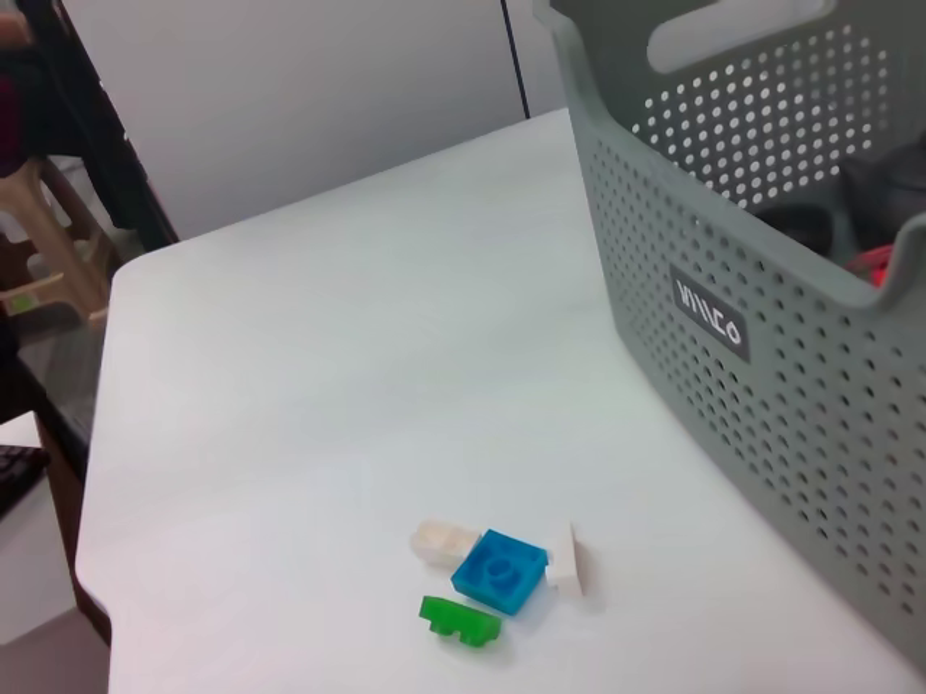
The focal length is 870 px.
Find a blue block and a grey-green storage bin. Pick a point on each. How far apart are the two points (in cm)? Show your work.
Blue block: at (499, 574), depth ≈ 38.1 cm
Grey-green storage bin: at (789, 365), depth ≈ 29.4 cm
Offset in the image plane ≈ 13.2 cm
Depth offset = 38.1 - 29.4 = 8.7 cm
Total distance = sqrt(offset in the image plane^2 + depth offset^2) = sqrt(13.2^2 + 8.7^2) = 15.8 cm
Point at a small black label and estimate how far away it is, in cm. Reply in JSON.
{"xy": [696, 302], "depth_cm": 34.7}
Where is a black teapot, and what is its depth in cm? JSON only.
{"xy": [886, 191], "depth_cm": 48.2}
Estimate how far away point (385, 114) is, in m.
0.949
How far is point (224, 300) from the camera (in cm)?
66.9
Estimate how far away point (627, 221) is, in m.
0.395
